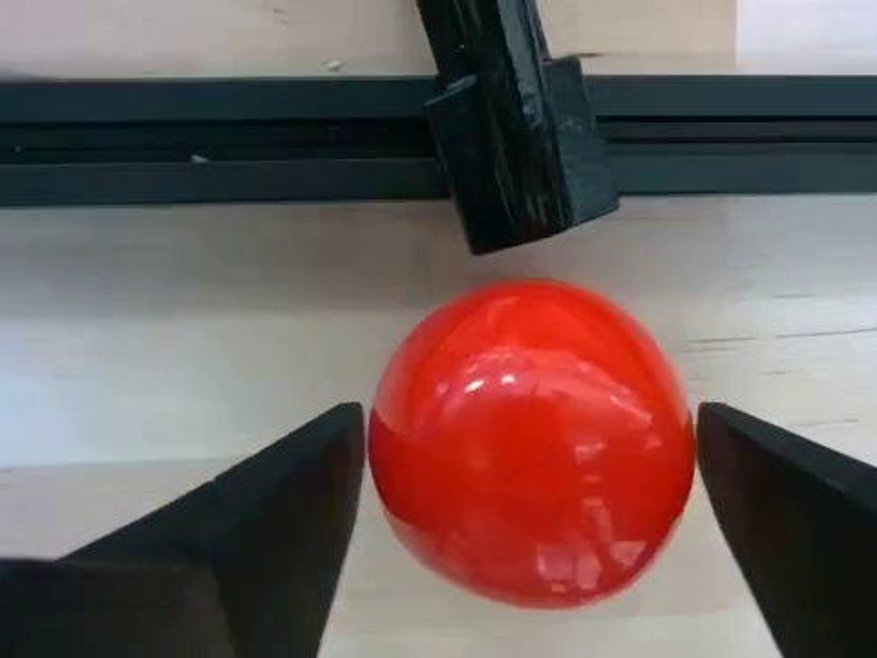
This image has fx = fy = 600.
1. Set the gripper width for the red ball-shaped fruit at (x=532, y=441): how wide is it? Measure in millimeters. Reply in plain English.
In reality, the red ball-shaped fruit at (x=532, y=441) is 52 mm wide.
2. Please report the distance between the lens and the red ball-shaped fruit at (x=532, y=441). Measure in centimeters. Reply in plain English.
In this image, the depth of the red ball-shaped fruit at (x=532, y=441) is roughly 8.7 cm.
